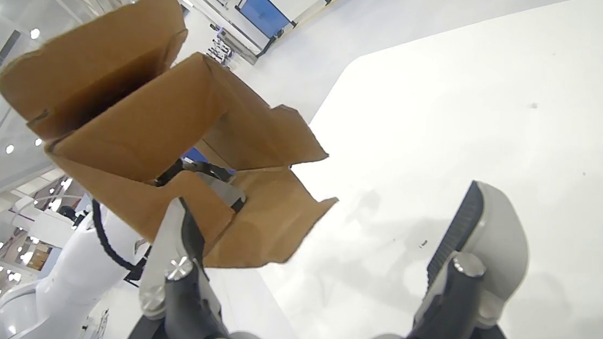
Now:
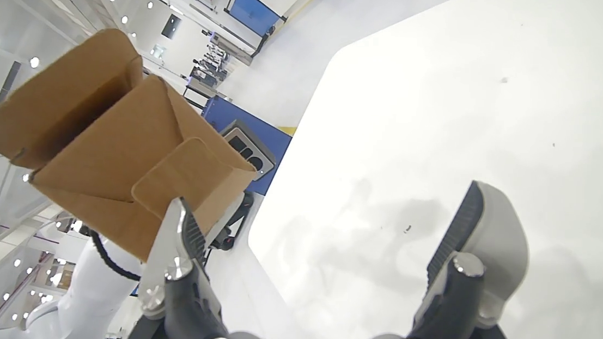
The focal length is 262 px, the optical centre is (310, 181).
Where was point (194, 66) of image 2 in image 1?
hidden
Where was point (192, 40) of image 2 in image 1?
[198, 33]
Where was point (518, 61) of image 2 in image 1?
[542, 92]
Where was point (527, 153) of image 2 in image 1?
[547, 183]
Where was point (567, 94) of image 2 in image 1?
[590, 130]
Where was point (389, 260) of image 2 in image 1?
[396, 276]
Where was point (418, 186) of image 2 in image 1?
[431, 204]
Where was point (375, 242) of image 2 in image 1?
[381, 256]
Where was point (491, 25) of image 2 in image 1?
[515, 54]
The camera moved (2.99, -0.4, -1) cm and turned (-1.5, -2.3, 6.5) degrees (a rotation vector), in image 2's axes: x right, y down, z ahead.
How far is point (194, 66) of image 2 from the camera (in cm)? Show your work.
Same point in image 1: hidden, so can't triangulate
Estimated depth ~ 558.8 cm
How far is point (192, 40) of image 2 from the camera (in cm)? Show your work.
Same point in image 1: (198, 33)
Lens distortion: too large to triangulate
Estimated depth ~ 540.7 cm
